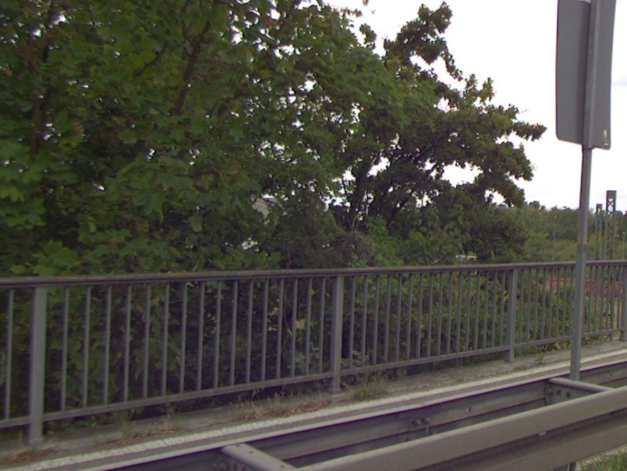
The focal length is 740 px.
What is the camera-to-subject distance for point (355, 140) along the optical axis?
10.6m

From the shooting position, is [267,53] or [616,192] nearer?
[267,53]

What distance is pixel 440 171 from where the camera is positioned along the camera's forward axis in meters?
11.9

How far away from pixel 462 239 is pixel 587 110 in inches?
296

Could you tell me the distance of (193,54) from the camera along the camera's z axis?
648 cm

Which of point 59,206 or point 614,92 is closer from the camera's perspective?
point 614,92

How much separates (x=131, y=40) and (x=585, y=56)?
3.94m

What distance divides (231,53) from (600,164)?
3.17 m

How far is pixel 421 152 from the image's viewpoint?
453 inches

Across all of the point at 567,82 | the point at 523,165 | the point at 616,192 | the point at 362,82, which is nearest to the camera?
the point at 567,82

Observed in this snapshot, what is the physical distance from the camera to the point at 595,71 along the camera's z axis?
396cm

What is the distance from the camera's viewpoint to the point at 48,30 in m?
6.89

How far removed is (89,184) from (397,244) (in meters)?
4.44

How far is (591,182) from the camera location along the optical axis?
395 centimetres

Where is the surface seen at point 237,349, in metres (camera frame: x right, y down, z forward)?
(-0.92, 1.37, 9.41)

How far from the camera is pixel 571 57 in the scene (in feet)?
12.7

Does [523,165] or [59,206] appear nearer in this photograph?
[59,206]

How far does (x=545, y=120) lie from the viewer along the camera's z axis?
10.9m

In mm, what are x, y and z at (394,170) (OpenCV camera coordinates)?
(1235, -929, 10952)

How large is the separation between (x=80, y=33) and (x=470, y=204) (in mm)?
6982

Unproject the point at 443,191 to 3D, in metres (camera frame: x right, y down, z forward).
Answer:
(2.15, -0.69, 11.93)

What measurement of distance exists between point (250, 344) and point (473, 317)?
3045mm

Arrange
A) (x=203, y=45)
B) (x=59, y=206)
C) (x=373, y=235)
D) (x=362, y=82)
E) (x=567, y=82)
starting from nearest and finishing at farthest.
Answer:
(x=567, y=82), (x=203, y=45), (x=362, y=82), (x=59, y=206), (x=373, y=235)
